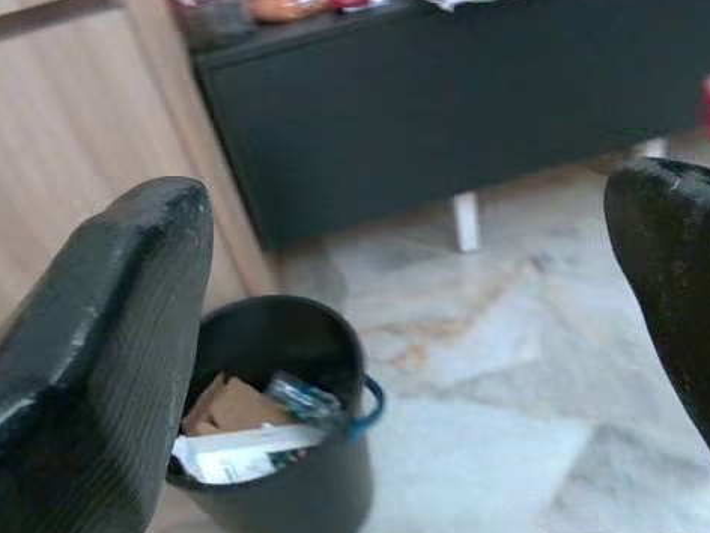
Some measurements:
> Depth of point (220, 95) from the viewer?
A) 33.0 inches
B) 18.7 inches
A
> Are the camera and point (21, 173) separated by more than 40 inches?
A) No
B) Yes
A
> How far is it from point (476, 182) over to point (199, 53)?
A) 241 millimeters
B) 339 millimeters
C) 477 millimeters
C
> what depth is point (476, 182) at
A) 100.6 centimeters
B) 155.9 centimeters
A
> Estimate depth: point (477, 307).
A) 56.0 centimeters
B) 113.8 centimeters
B
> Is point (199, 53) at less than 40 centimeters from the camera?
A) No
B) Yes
A
